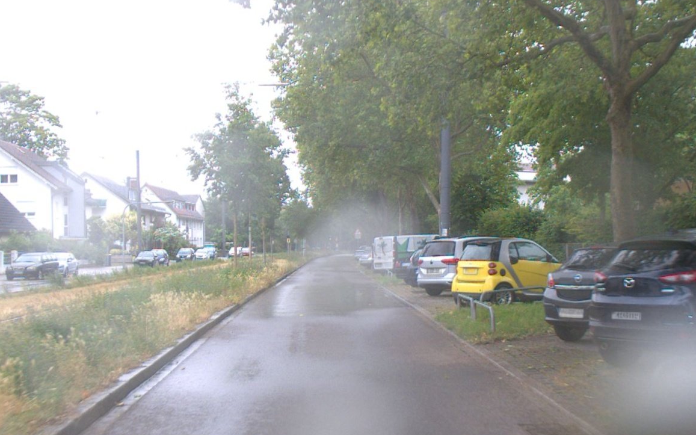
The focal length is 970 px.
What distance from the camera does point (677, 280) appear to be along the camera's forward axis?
10.2m

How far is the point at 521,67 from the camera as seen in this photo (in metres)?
22.2

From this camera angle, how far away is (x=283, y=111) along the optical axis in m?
48.4

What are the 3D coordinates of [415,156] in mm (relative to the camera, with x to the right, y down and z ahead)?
(3213, -2754, 46065)

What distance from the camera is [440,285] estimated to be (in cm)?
2761

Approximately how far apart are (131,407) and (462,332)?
25.6ft

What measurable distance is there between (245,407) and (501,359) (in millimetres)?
4640

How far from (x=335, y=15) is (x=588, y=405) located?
10278mm

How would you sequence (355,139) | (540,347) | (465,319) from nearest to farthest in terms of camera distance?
(540,347) → (465,319) → (355,139)

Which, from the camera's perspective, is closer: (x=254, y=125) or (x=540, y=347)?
(x=540, y=347)

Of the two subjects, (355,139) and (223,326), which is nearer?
(223,326)

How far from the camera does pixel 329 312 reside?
21231 millimetres

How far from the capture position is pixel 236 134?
33.8 metres

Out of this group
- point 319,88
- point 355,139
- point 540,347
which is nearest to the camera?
point 540,347

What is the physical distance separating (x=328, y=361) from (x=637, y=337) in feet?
13.0

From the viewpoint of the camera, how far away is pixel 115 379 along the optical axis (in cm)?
989

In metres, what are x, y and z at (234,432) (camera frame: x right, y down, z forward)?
(-0.94, 1.70, 7.99)

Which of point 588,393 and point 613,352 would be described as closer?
point 588,393

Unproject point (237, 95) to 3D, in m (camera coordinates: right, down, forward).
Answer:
(-3.86, -4.04, 33.88)

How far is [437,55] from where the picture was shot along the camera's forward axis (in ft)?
72.4

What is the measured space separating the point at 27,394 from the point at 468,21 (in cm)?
1602

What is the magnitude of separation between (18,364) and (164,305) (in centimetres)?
929

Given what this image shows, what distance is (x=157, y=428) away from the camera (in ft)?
26.1
